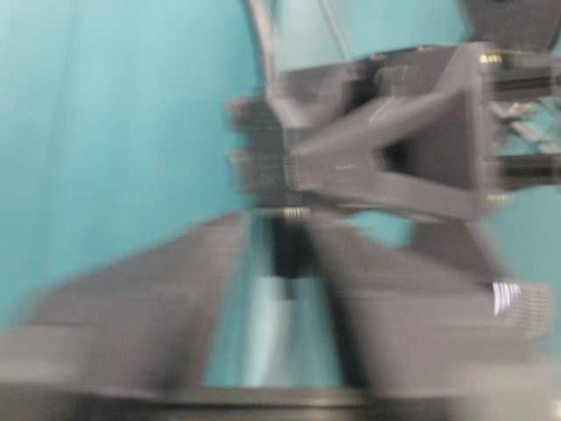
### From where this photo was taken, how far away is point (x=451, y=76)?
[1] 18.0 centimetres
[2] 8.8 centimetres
1

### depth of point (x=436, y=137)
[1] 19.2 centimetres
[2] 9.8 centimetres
1

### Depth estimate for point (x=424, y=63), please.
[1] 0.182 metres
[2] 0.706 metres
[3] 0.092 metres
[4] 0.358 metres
1

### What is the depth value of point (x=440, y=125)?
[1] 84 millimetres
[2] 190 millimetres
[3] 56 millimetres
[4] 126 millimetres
2

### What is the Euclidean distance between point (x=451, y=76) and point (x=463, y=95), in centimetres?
0.8 centimetres

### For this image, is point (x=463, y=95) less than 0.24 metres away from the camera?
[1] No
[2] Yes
2

